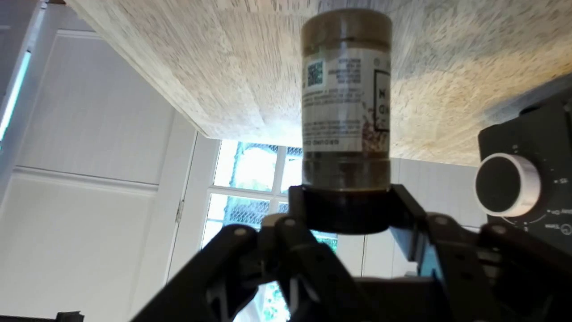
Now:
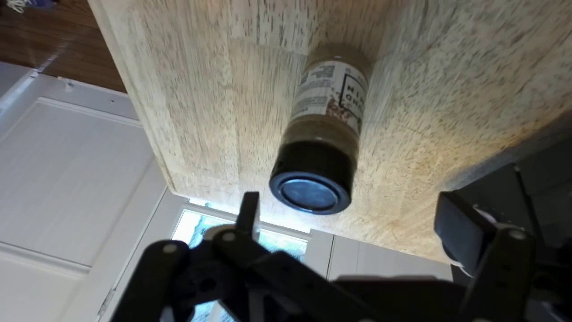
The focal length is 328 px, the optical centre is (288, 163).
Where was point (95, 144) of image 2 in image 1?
[125, 70]
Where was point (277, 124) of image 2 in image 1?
[290, 78]
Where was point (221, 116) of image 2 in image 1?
[231, 78]
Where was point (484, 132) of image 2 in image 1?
[530, 65]
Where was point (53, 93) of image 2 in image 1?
[68, 23]
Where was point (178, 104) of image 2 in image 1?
[185, 73]
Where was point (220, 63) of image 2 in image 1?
[215, 35]
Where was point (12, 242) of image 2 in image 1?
[87, 173]
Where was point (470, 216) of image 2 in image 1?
on the gripper
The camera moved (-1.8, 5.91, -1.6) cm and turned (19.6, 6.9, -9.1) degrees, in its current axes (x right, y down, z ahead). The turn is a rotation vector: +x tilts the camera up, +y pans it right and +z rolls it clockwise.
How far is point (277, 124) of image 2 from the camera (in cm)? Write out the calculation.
Match in image 1: (290, 78)
Lens distortion: small
With the camera's turn undone = (290, 78) rotated by (-19.6, -6.9, 9.1) degrees = (255, 190)
Disparity in y = 190 - 124 = 66 px
Pixels from centre = 190 - 163 = 27 px
Depth = (focal length * move down - pixels from centre * move ahead) / disparity = (328 * 5.91 - 27 * (-1.6)) / 66 = (1938.48 - (-43.2)) / 66 = 1981.68 / 66 = 30.0 cm
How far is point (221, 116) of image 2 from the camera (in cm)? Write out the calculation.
Match in image 1: (231, 78)
Lens distortion: small
With the camera's turn undone = (231, 78) rotated by (-19.6, -6.9, 9.1) degrees = (197, 180)
Disparity in y = 180 - 116 = 64 px
Pixels from centre = 180 - 163 = 17 px
Depth = (focal length * move down - pixels from centre * move ahead) / disparity = (328 * 5.91 - 17 * (-1.6)) / 64 = (1938.48 - (-27.2)) / 64 = 1965.68 / 64 = 30.7 cm
